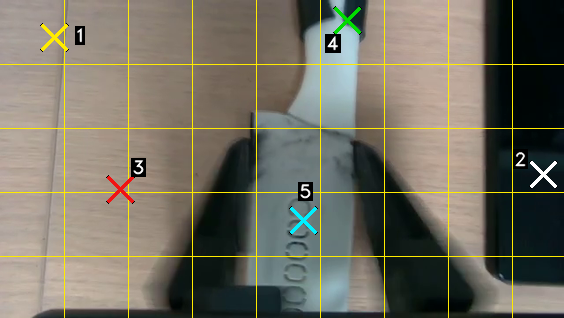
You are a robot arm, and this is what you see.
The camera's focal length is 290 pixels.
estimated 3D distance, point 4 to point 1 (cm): 16
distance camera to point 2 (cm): 15
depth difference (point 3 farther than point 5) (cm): 3
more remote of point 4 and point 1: point 1
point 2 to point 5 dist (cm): 13
